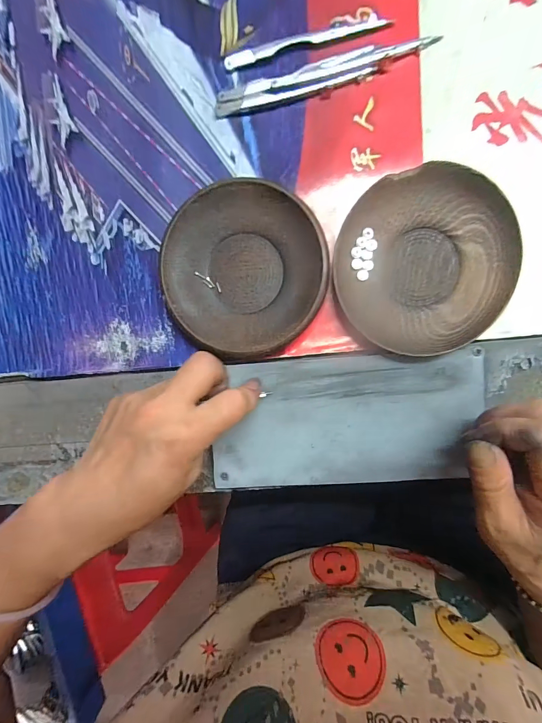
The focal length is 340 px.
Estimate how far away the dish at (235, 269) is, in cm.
23.7
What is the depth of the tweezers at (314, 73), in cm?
22.1
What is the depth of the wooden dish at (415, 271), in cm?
22.8
